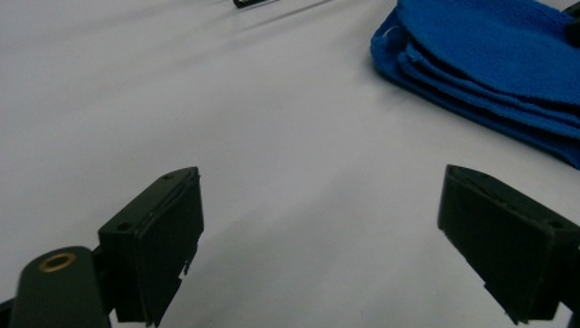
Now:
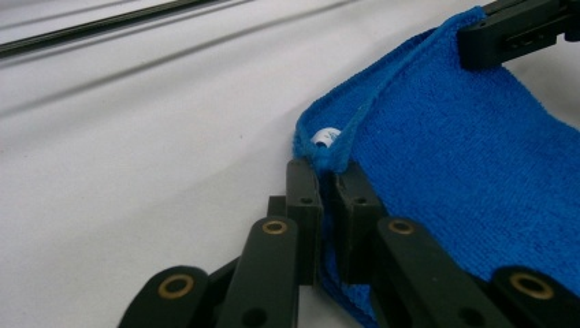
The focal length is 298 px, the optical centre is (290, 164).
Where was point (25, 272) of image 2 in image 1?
[286, 79]
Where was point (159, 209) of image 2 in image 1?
[333, 60]
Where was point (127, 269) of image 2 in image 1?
[328, 80]
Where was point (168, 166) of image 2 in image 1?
[331, 45]
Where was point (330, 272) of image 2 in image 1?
[428, 78]
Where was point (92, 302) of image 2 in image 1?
[318, 89]
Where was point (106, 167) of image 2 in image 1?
[302, 45]
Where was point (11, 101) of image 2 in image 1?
[252, 23]
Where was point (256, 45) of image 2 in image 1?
out of view
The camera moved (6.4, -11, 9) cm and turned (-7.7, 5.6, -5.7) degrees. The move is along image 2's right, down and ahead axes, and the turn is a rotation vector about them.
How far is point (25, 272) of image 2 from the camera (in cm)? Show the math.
Same point in image 1: (286, 79)
Lens distortion: small
Without the rotation = (286, 79) rotated by (7.7, -5.6, 5.7) degrees = (267, 32)
Parallax in x = 267 − 25 = 242 px
Pixels from centre = 267 − 290 = -23 px
Depth = (focal length × move right − pixels from centre × move ahead) ÷ parallax = (298 × 6.4 − (-23) × 9) ÷ 242 = (1907.2 − (-207)) ÷ 242 = 2114.2 ÷ 242 = 8.7 cm
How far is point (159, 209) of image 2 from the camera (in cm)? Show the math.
Same point in image 1: (333, 60)
Lens distortion: small
Without the rotation = (333, 60) rotated by (7.7, -5.6, 5.7) degrees = (318, 18)
Parallax in y = 18 − 209 = -191 px
Pixels from centre = 18 − 164 = -146 px
Depth = (focal length × move down − pixels from centre × move ahead) ÷ parallax = (298 × (-11) − (-146) × 9) ÷ (-191) = (-3278 − (-1314)) ÷ (-191) = -1964 ÷ (-191) = 10.3 cm
